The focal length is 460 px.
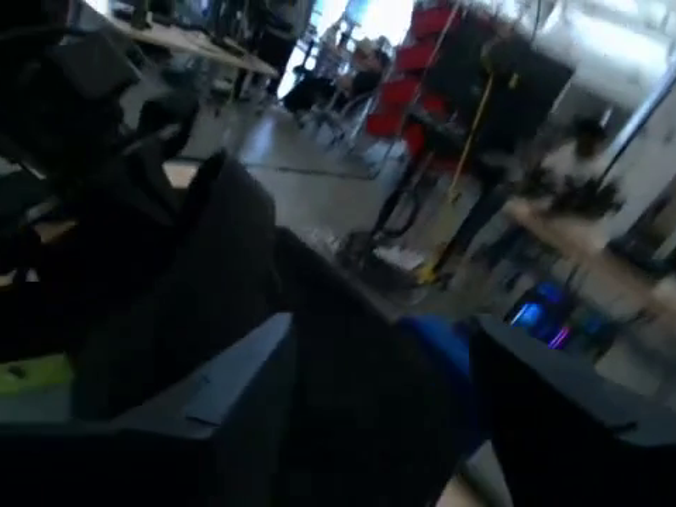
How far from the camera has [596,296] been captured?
2696mm

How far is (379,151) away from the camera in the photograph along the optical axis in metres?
3.673

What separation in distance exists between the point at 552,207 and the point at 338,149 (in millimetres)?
1787

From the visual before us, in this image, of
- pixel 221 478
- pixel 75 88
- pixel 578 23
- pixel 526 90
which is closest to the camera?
pixel 221 478

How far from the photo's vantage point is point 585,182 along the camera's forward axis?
290.3 centimetres

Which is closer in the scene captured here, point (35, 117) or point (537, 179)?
point (35, 117)

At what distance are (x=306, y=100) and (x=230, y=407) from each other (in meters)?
3.918

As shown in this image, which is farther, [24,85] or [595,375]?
[24,85]

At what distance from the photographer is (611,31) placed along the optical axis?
3.284m

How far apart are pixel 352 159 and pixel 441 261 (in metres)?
1.387

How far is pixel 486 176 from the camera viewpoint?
2.594 meters

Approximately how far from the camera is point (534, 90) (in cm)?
238.8

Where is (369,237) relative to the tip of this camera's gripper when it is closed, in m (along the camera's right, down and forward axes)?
(0.180, -0.117, 2.655)

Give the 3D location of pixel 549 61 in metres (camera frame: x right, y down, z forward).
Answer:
(1.086, -0.986, 2.332)

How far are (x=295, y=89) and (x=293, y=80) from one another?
0.077m

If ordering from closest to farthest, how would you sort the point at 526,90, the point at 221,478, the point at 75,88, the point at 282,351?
the point at 221,478, the point at 282,351, the point at 75,88, the point at 526,90

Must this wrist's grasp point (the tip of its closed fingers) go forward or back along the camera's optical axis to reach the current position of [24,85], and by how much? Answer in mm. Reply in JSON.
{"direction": "forward", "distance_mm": 167}

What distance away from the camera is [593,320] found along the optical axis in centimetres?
261.5

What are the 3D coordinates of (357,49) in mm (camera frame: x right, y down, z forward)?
(151, -1628, 3646)

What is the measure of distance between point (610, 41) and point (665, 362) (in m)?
2.285

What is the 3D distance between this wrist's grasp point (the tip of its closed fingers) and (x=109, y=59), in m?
0.265

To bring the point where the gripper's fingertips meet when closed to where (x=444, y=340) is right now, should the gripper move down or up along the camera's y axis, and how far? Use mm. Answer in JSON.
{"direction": "down", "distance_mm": 267}

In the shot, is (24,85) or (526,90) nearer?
(24,85)

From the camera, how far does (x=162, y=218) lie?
307 millimetres

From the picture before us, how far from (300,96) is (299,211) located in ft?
4.746

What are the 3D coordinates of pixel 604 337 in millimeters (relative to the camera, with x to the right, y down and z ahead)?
(1524, 479, 2596)

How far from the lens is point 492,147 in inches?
100.67
